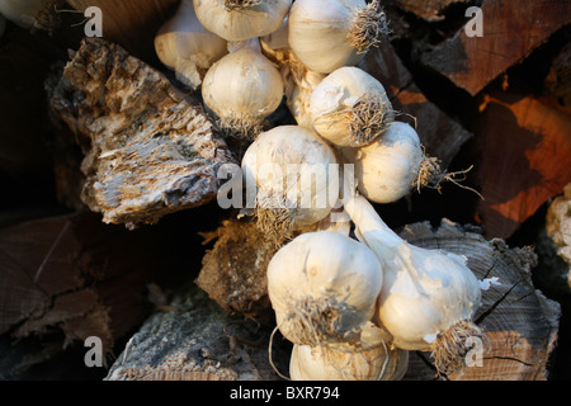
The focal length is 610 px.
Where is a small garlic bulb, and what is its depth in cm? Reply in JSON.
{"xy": [289, 180], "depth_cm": 30.2}
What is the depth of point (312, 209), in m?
0.31
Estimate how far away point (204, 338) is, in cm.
34.3
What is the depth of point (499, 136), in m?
0.38
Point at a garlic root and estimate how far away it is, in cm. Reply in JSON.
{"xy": [454, 345], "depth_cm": 26.6}
